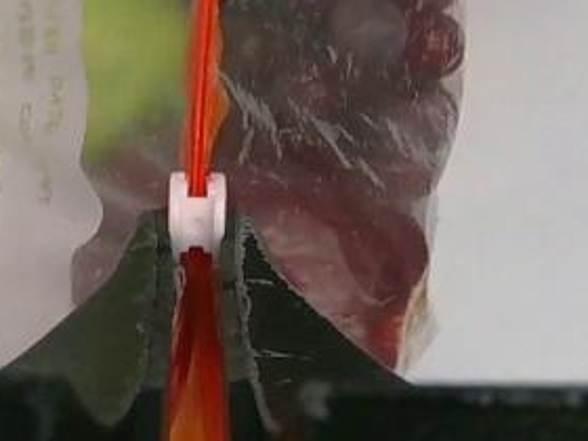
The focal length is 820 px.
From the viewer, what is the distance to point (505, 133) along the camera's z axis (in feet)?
1.084

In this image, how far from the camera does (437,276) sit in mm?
343

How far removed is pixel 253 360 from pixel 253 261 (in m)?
0.034

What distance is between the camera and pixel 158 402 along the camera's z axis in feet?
0.235

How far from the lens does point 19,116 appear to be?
19.7 cm

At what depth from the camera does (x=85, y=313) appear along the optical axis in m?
0.097

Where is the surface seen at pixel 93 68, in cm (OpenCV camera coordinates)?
(-4.7, -3.6, 18.6)

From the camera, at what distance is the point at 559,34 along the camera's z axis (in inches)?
12.69

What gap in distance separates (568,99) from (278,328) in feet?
0.865

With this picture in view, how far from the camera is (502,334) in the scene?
347 millimetres

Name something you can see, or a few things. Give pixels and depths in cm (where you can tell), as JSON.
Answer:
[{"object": "small white slider", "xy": [196, 211], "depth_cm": 12.7}, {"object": "white label", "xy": [19, 131]}, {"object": "green apple", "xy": [110, 26]}]

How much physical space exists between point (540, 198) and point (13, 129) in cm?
21.7

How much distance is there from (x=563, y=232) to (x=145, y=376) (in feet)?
0.933

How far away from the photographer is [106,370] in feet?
0.265

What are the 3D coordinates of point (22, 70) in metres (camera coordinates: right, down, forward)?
(-0.068, -0.038, 0.197)
